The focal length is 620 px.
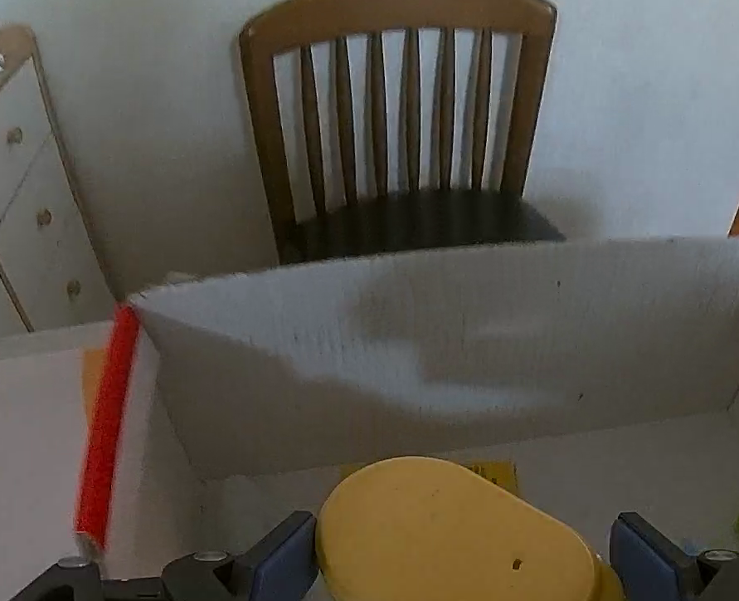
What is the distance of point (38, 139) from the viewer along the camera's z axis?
79.2 centimetres

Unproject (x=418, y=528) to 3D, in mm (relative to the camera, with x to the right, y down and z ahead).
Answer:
(11, 53, 138)

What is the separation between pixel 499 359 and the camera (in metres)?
0.246

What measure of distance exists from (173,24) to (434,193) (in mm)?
503

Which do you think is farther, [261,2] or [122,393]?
[261,2]

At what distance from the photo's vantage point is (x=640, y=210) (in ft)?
3.746

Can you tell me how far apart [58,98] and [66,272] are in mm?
269

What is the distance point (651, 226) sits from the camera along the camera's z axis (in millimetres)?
1171

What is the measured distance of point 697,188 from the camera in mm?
1117

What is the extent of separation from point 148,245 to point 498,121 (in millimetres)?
626

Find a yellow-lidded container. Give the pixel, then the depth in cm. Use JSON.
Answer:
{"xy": [464, 552], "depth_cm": 13.2}

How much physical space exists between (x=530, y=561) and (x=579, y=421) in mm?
160

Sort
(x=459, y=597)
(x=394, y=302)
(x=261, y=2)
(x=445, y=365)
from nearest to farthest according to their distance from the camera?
(x=459, y=597) < (x=394, y=302) < (x=445, y=365) < (x=261, y=2)

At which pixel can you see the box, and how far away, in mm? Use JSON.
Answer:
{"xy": [639, 336], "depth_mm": 244}

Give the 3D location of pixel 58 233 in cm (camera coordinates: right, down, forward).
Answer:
(-47.5, -11.1, 85.9)

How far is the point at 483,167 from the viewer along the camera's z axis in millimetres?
1016

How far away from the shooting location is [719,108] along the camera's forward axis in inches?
38.76

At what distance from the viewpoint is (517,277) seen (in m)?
0.222

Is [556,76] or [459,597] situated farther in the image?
[556,76]
